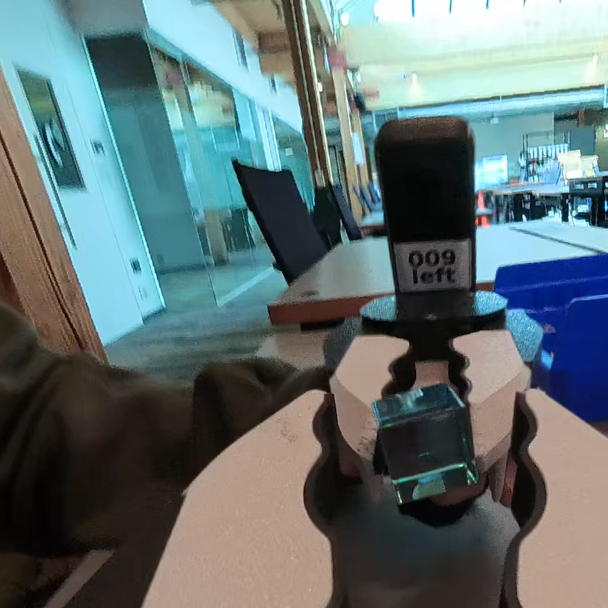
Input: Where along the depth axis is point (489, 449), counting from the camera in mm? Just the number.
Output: 145
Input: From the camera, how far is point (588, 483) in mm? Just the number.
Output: 81
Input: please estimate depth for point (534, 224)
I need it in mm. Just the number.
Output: 1693
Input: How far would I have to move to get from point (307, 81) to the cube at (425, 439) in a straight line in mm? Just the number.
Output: 5594
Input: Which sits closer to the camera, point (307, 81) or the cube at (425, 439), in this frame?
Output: cube at (425, 439)
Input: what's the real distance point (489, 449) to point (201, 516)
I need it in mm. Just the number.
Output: 93
